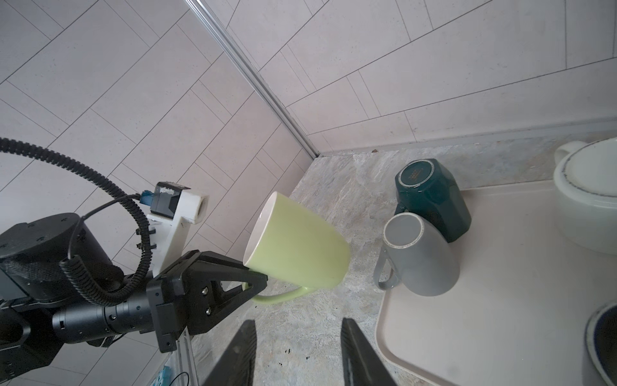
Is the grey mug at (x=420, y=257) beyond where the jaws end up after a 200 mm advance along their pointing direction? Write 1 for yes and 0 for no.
0
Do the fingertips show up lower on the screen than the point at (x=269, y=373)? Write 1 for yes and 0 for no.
0.
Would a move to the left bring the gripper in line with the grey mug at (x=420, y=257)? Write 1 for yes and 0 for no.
0
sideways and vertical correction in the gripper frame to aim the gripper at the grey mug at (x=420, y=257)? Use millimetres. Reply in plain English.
The alignment correction needed for the grey mug at (x=420, y=257) in the gripper frame is 151 mm right and 88 mm down.
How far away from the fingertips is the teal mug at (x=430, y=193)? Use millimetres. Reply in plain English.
Distance from the claw tips to the teal mug at (x=430, y=193) is estimated at 274 mm.
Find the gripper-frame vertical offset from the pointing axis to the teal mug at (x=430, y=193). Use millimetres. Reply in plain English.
The up/down move of the end effector in its own frame that lines it up with the teal mug at (x=430, y=193) is 31 mm down.
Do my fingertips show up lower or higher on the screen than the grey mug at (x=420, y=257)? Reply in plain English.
In the image, the fingertips appear lower than the grey mug at (x=420, y=257).
